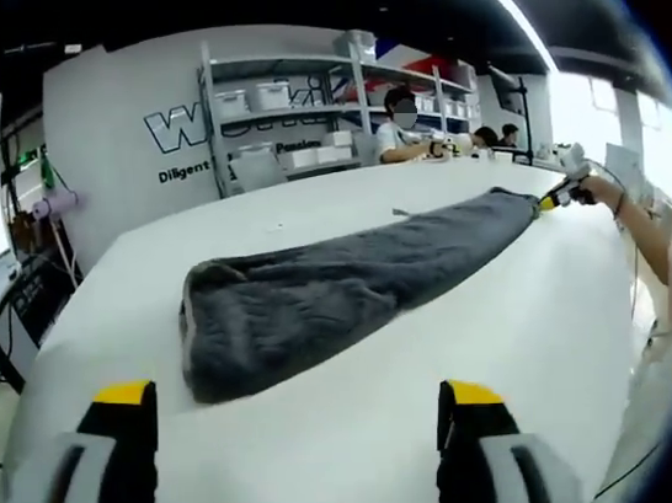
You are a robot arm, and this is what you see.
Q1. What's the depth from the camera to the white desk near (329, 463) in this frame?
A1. Estimated at 11.1 cm.

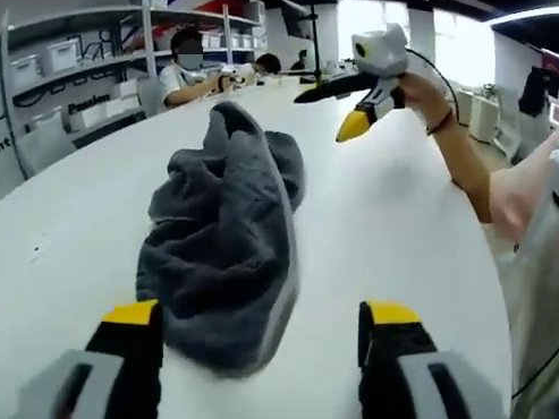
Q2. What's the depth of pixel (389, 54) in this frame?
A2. Estimated at 25.4 cm.

